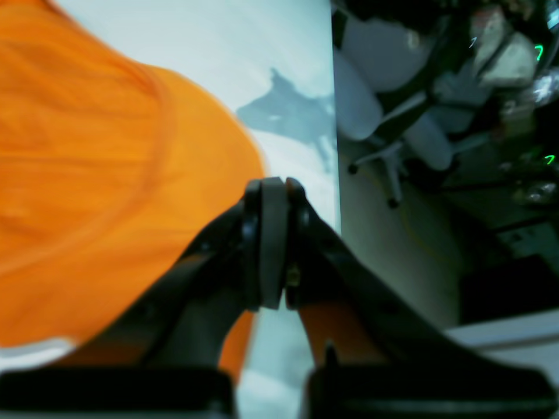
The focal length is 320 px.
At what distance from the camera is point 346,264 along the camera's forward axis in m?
0.076

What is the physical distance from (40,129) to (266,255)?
7.57 inches

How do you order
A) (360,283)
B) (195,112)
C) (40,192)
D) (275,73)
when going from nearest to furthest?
(360,283) → (40,192) → (195,112) → (275,73)

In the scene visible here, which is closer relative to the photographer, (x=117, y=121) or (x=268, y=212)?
(x=268, y=212)

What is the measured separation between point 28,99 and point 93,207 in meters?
0.084

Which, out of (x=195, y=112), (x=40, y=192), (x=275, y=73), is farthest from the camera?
(x=275, y=73)

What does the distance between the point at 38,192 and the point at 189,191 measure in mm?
96

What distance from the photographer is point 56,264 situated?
0.172 metres

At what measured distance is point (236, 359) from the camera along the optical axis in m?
0.211

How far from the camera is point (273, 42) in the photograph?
445 millimetres

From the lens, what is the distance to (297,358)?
0.786 feet

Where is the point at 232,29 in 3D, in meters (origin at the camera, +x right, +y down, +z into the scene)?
(-0.059, -0.223, 0.392)

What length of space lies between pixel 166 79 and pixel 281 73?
186 millimetres

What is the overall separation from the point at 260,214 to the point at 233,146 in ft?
0.707

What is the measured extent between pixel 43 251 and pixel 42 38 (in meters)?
0.161

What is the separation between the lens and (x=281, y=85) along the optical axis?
1.337ft

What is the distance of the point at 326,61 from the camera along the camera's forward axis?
1.726 feet

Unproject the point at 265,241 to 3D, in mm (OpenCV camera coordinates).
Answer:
(-4, 9, 93)

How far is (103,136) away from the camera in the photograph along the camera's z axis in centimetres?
21.9

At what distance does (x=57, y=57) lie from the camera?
0.223 meters

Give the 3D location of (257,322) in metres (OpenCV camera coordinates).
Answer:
(-0.016, 0.084, 0.233)

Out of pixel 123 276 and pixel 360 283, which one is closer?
pixel 360 283

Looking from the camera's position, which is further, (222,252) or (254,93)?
(254,93)
